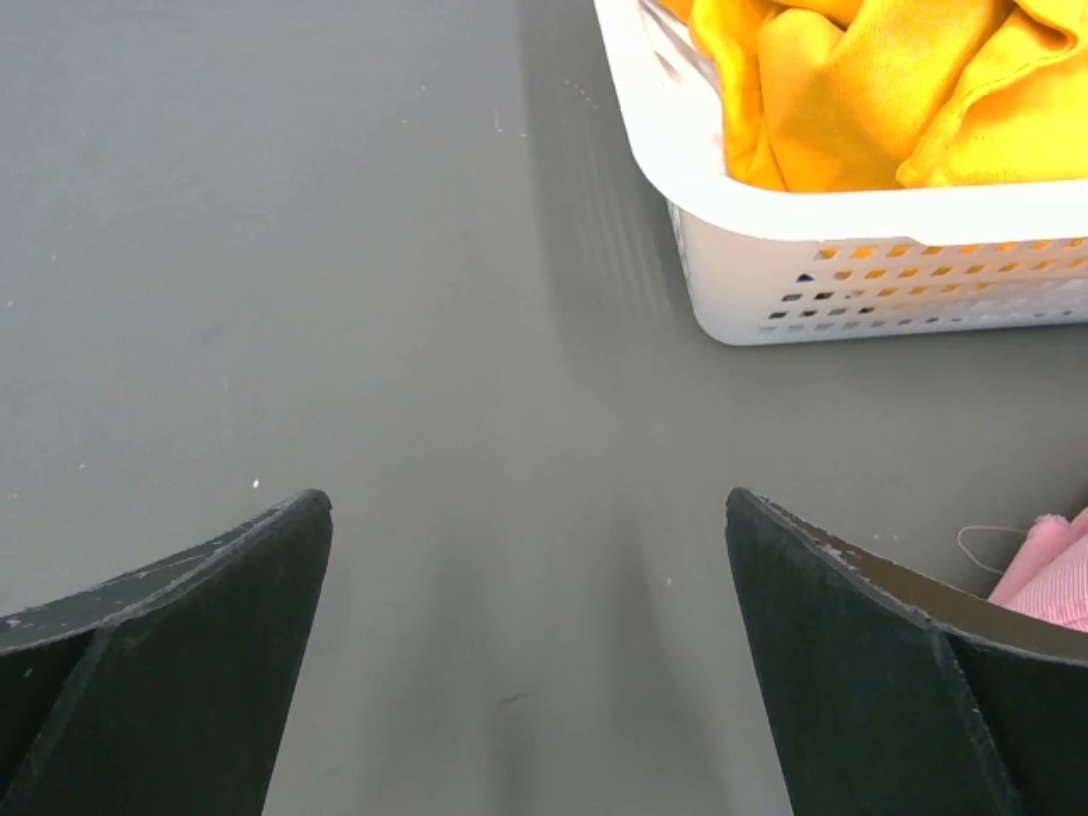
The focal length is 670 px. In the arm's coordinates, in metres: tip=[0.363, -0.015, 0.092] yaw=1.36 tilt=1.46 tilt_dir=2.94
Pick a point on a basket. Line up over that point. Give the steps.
Basket: at (850, 255)
Where the gripper would land: (537, 610)
Error right in the picture ≈ 0.092 m
Error up in the picture ≈ 0.079 m
Picture right, in the arm's axes = (cos(yaw), sin(yaw)) = (cos(1.36), sin(1.36)) = (0.209, 0.978)
Picture up, in the arm's axes = (-sin(yaw), cos(yaw)) = (-0.978, 0.209)
Move = error right * picture right + error up * picture up = 0.092 * (0.209, 0.978) + 0.079 * (-0.978, 0.209) = (-0.058, 0.106) m
Target = tip + move = (0.363, -0.015) + (-0.058, 0.106) = (0.305, 0.091) m
Distance to move = sqrt((-0.058)^2 + 0.106^2) = 0.121 m
Lined up before the move (within 0.02 m)? 0.121 >= 0.02, so no
